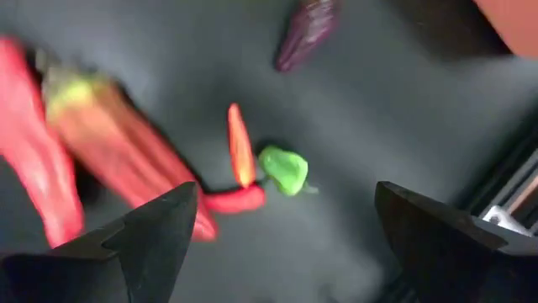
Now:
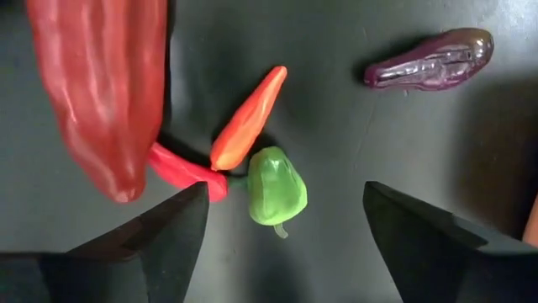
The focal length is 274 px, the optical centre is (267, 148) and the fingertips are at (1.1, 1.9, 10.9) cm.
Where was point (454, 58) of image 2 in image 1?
[314, 15]
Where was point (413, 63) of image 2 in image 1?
[294, 38]
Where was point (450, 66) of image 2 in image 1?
[316, 20]
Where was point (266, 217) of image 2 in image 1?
[290, 190]
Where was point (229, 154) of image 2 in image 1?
[244, 173]
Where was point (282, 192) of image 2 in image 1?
[286, 169]
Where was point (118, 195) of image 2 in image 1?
[209, 235]
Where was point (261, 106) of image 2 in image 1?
[238, 135]
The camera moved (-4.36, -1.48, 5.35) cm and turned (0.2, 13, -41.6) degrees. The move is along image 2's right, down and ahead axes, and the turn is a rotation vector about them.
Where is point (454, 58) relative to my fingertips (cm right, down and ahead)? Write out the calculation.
Match in image 1: (314, 15)
Lens distortion: small
With the camera's turn undone = (314, 15) rotated by (-0.2, -13, 41.6) degrees = (329, 63)
Shift in x = 329 - 454 = -125 px
Pixels from centre = 329 - 267 = 62 px
Depth = (focal length * move right - pixels from centre * move ahead) / shift = (274 * (-4.36) - 62 * 5.35) / (-125) = (-1194.64 - 331.7) / (-125) = -1526.34 / (-125) = 12.2 cm
Right of the camera = (x - centre x) * depth / focal length = (454 - 267) * 12.2 / 274 = 8.3 cm
Down from the camera = (y - centre y) * depth / focal length = (58 - 148) * 12.2 / 274 = -4.0 cm
Offset = (right, down, depth) - fingertips = (8.3, -4.0, 12.2) - (1.1, 1.9, 10.9) = (7.2, -5.9, 1.3) cm
Between the fingers? no
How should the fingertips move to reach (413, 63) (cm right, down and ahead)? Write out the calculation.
Match in image 1: (294, 38)
Lens distortion: small
With the camera's turn undone = (294, 38) rotated by (-0.2, -13, 41.6) degrees = (301, 65)
Shift in x = 301 - 413 = -112 px
Pixels from centre = 301 - 267 = 34 px
Depth = (focal length * move right - pixels from centre * move ahead) / shift = (274 * (-4.36) - 34 * 5.35) / (-112) = (-1194.64 - 181.9) / (-112) = -1376.54 / (-112) = 12.3 cm
Right of the camera = (x - centre x) * depth / focal length = (413 - 267) * 12.3 / 274 = 6.6 cm
Down from the camera = (y - centre y) * depth / focal length = (63 - 148) * 12.3 / 274 = -3.8 cm
Offset = (right, down, depth) - fingertips = (6.6, -3.8, 12.3) - (1.1, 1.9, 10.9) = (5.5, -5.7, 1.4) cm
Between the fingers? no
